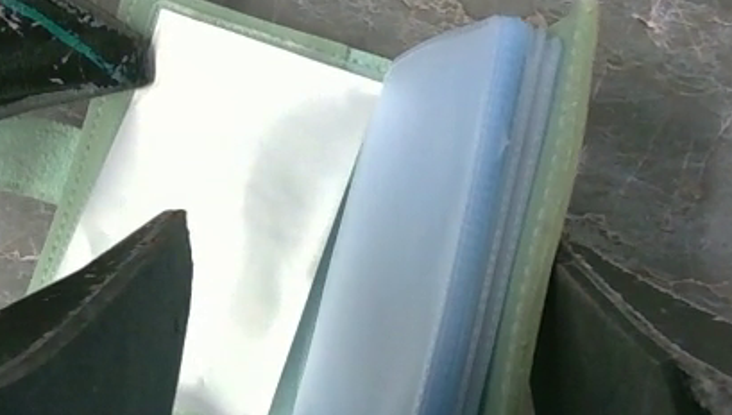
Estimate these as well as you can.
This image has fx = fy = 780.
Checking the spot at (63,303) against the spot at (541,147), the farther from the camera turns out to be the spot at (541,147).
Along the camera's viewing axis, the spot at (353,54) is 8 in out.
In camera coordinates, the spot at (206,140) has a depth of 7 in.
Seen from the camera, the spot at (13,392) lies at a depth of 3 in.
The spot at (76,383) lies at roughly 4 in from the camera.
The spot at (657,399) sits 3 in from the camera.
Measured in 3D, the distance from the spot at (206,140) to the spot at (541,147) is 4 in.
